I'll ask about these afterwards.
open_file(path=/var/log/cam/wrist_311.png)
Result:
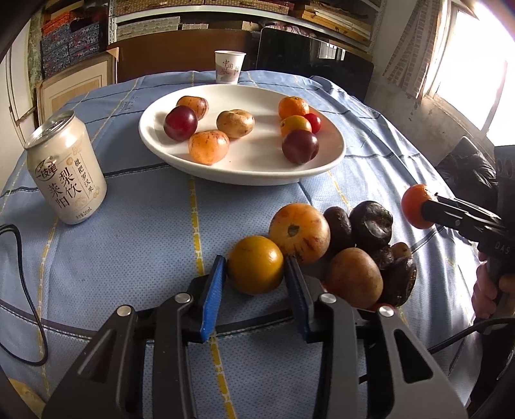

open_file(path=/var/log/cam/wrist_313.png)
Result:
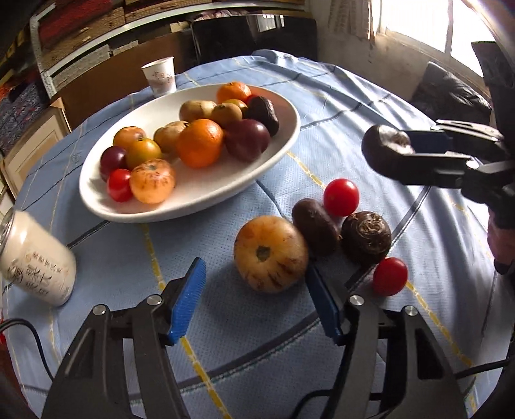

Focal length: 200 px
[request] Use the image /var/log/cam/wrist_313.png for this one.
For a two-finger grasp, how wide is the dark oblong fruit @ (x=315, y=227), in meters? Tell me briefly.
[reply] roughly 0.020 metres
